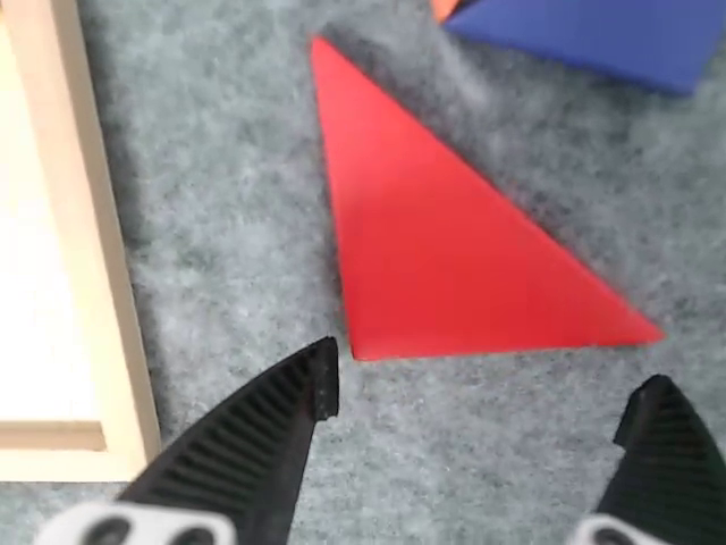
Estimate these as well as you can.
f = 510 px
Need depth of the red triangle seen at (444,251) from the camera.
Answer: 111 millimeters.
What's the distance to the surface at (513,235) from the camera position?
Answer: 110 millimeters.
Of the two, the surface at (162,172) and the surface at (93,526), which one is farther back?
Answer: The surface at (162,172).
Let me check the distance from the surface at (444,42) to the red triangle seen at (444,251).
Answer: 42 millimeters.
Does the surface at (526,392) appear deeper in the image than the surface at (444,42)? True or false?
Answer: True.
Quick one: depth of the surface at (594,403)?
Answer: 128 millimeters.
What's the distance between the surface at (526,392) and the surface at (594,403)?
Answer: 17 millimeters.
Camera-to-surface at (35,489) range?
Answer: 148 millimeters.
